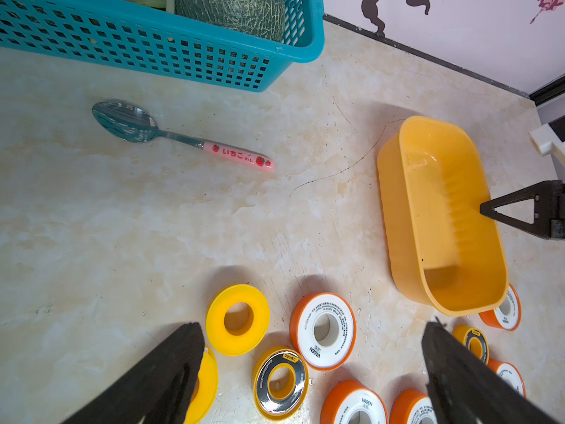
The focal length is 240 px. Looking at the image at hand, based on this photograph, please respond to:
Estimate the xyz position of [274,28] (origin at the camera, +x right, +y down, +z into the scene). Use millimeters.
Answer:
(-7, -170, 231)

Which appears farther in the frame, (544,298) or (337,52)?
(544,298)

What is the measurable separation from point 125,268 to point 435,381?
24.6cm

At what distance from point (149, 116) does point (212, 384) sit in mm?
243

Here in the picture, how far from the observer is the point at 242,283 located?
25.8 cm

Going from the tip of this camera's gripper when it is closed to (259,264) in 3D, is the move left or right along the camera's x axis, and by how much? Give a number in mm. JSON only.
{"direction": "left", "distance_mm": 34}

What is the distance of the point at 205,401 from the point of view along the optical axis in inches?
8.20

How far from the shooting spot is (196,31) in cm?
18.6

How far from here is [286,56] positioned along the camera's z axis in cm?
20.7

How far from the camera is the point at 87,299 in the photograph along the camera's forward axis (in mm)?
220

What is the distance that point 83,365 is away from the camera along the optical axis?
0.212m

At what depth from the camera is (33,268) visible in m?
0.215

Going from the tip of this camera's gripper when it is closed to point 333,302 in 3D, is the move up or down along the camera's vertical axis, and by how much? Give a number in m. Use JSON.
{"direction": "down", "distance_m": 0.045}

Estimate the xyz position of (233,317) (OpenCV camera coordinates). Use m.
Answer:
(-0.047, 0.098, 0.247)

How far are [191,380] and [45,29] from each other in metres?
0.274

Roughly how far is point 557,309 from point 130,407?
2.197 ft

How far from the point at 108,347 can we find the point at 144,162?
15.7 cm

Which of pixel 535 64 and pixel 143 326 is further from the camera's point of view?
pixel 535 64

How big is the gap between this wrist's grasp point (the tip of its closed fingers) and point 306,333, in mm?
164

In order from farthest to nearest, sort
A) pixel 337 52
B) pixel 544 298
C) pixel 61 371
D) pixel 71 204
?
1. pixel 544 298
2. pixel 337 52
3. pixel 71 204
4. pixel 61 371

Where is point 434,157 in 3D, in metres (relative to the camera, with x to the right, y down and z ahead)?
(0.260, -0.088, 0.376)

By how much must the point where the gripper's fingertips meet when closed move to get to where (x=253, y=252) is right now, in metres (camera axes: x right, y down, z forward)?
(-0.040, -0.006, 0.171)

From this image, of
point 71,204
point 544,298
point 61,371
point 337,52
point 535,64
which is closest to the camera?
point 61,371

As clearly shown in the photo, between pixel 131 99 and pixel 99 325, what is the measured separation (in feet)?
0.668

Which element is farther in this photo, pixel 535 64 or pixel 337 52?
pixel 535 64

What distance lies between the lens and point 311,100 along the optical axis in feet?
1.088

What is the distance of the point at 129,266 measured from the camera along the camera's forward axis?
23.3cm
